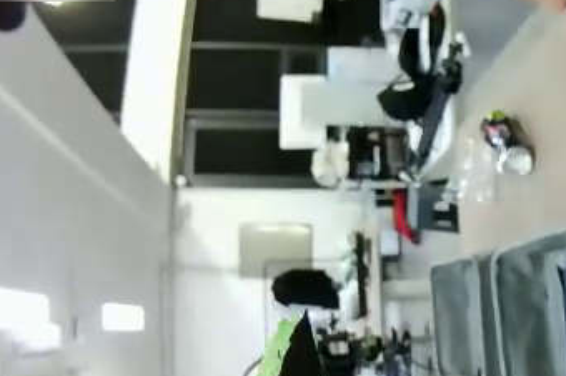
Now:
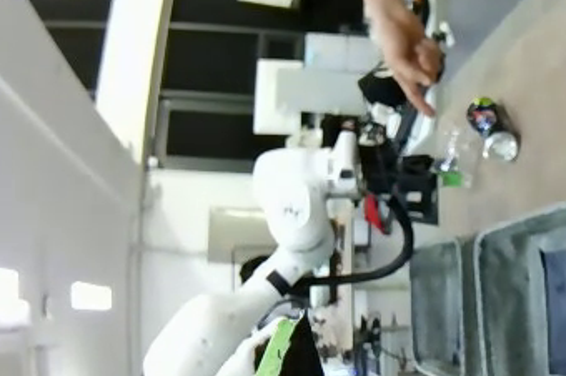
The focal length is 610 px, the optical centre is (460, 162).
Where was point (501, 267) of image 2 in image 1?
[519, 284]
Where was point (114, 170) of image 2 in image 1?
[141, 191]
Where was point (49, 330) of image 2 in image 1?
[80, 352]
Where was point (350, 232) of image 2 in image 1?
[377, 244]
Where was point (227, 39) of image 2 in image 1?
[250, 55]
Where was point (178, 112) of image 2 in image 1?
[205, 130]
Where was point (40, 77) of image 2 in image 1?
[62, 102]
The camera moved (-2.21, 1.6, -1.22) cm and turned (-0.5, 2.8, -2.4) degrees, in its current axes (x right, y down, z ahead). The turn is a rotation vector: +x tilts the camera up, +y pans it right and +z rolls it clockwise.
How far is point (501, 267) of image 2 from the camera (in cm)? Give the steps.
Same point in image 1: (519, 284)
Lens distortion: small
With the camera's turn undone = (519, 284) rotated by (0.5, -2.8, 2.4) degrees = (484, 280)
Shift in x = 484 - 501 = -17 px
Pixels from centre = 484 - 460 = 24 px
Depth = (focal length * move right - pixels from centre * move ahead) / shift = (610 * (-2.21) - 24 * (-1.22)) / (-17) = (-1348.1 - (-29.28)) / (-17) = -1318.82 / (-17) = 77.6 cm
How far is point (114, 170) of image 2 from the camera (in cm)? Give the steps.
Same point in image 1: (141, 191)
Lens distortion: too large to triangulate
Depth ~ 410.4 cm
